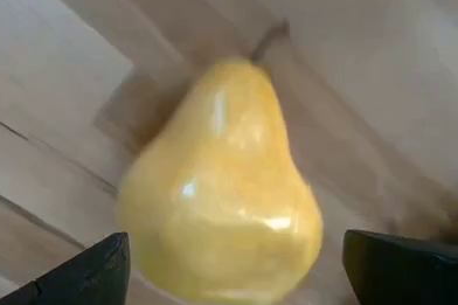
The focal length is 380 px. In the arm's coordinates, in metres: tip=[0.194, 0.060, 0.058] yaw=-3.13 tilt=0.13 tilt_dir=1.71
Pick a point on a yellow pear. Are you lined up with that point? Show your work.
Yellow pear: at (217, 214)
Spot straight below the gripper: (238, 240)
Gap right in the picture ≈ -0.007 m
Gap up in the picture ≈ 0.008 m
Picture right, in the arm's axes = (cos(yaw), sin(yaw)) = (cos(-3.13), sin(-3.13)) = (-1.000, -0.012)
Picture up, in the arm's axes = (-sin(yaw), cos(yaw)) = (0.012, -1.000)
Move = gap right × picture right + gap up × picture up = -0.007 × (-1.000, -0.012) + 0.008 × (0.012, -1.000) = (0.007, -0.008) m
New position = tip + move = (0.194, 0.060) + (0.007, -0.008) = (0.201, 0.052) m
Distance to move = √(0.007² + (-0.008)²) = 0.011 m
Lined up (within 0.02 m)? 0.011 < 0.02, so yes
